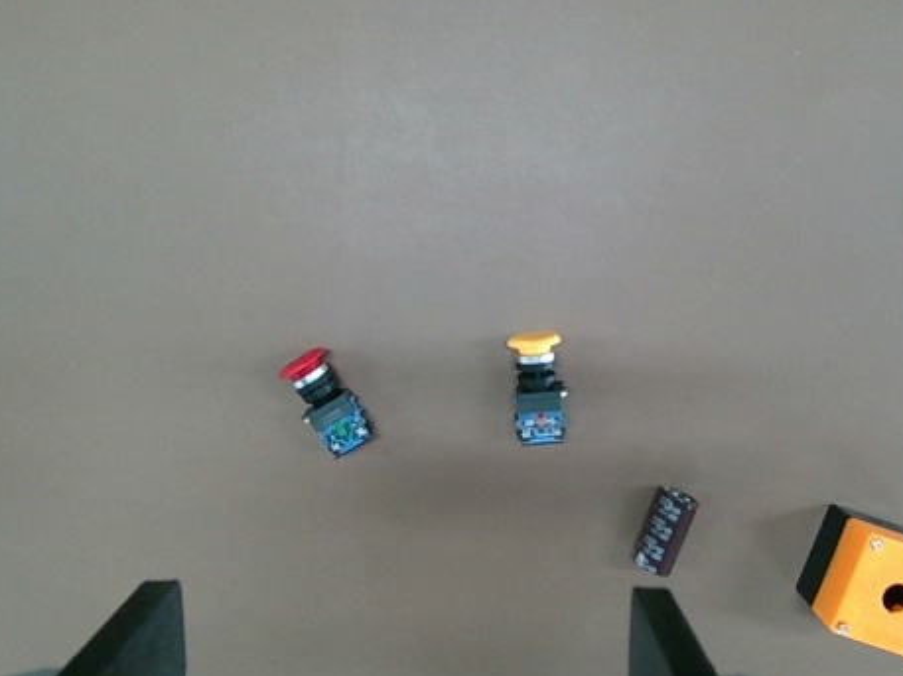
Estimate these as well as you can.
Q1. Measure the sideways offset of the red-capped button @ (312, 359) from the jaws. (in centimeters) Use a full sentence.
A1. I need to move sideways to line up with the red-capped button @ (312, 359), and the move is 9.6 cm to the left.

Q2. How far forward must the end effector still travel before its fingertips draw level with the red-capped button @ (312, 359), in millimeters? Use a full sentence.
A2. Along the gripper's pointing direction, the red-capped button @ (312, 359) lies ahead of the fingertips by 397 mm.

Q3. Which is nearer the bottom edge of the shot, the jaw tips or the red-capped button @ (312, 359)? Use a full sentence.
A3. The jaw tips are nearer the bottom of the shot than the red-capped button @ (312, 359).

